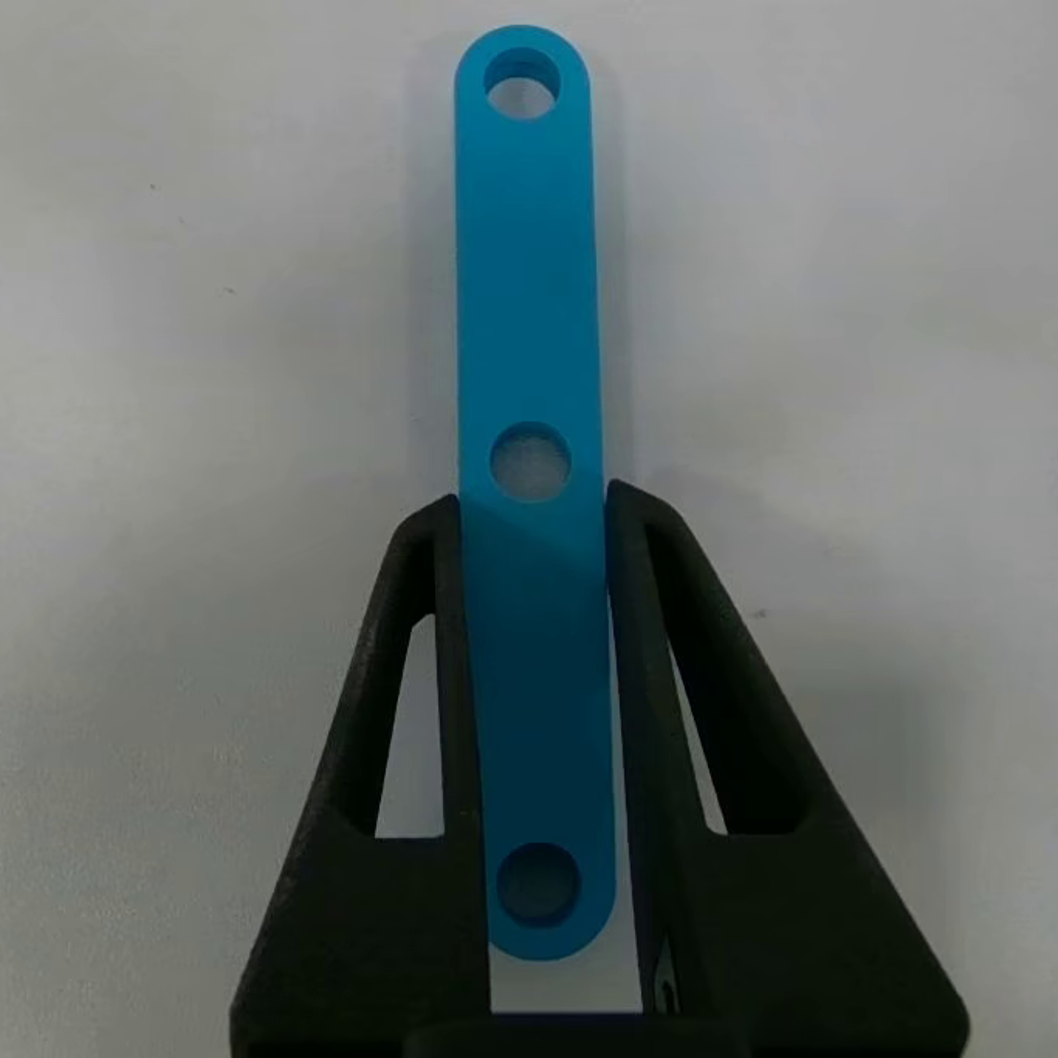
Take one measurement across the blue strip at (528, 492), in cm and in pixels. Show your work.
True span ≈ 1.8 cm
Opposite edges: (460, 494), (602, 490)
Span in pixels = √((602 − 460)² + (494 − 490)²) = 142 px
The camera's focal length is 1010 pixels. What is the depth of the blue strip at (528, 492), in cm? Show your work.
Depth = focal length × true span ÷ span in pixels = 1010 × 1.8 ÷ 142 = 12.8 cm
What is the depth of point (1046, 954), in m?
0.124
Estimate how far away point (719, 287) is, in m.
0.137
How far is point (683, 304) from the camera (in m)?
0.136
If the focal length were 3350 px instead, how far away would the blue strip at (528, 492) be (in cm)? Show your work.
Depth = focal length × true span ÷ span in pixels = 3350 × 1.8 ÷ 142 = 42.5 cm
